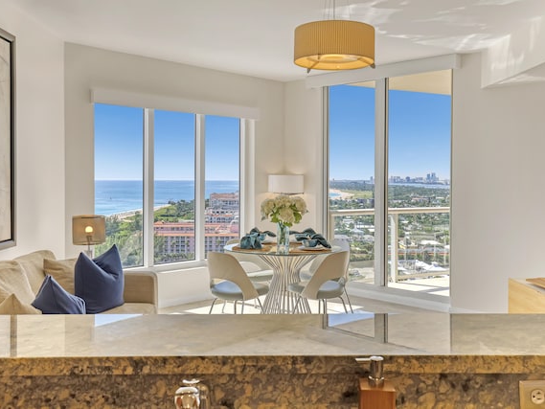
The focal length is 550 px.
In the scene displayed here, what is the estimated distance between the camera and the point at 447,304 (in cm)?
583

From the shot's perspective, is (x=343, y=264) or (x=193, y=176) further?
(x=193, y=176)

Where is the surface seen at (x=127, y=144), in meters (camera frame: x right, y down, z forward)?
(-1.54, -0.64, 5.86)

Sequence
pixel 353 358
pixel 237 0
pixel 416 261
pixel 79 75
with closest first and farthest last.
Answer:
1. pixel 353 358
2. pixel 237 0
3. pixel 79 75
4. pixel 416 261

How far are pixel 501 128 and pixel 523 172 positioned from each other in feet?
1.57

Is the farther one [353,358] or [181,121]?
[181,121]

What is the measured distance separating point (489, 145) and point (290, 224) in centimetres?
232

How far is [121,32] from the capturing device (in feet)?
15.7

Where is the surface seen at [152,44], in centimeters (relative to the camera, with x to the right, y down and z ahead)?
(-114, -152, 524)

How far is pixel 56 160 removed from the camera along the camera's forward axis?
4944 millimetres

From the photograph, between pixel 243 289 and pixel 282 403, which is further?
pixel 243 289

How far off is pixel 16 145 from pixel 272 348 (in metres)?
3.64

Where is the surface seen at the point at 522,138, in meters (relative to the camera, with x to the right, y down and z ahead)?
(2.38, -0.63, 5.29)

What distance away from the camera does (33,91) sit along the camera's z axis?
4459mm

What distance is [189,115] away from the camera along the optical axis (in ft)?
21.0

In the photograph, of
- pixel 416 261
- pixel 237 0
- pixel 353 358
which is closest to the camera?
pixel 353 358

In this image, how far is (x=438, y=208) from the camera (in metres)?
6.08

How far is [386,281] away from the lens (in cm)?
636

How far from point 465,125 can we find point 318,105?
1917mm

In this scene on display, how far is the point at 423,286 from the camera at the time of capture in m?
6.10

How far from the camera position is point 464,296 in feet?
18.6

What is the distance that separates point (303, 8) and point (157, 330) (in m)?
3.40

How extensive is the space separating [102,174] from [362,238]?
3.06 metres
